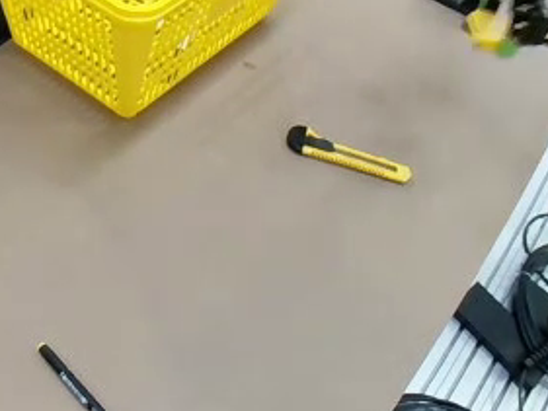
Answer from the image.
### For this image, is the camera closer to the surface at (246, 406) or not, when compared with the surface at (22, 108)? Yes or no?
Yes

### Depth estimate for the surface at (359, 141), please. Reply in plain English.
Relative to the camera, the surface at (359, 141) sits at a depth of 81.9 cm.

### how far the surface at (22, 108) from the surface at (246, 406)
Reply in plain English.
Measured in 3D, the distance from the surface at (22, 108) to the surface at (246, 406) is 40.7 cm.

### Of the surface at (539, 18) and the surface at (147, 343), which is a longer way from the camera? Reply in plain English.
Of the surface at (539, 18) and the surface at (147, 343), the more distant from the viewpoint is the surface at (539, 18).

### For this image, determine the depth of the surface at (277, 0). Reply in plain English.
The range from the camera to the surface at (277, 0) is 93.6 cm.

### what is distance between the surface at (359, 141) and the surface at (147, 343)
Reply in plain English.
The segment joining the surface at (359, 141) and the surface at (147, 343) has a length of 35.3 cm.

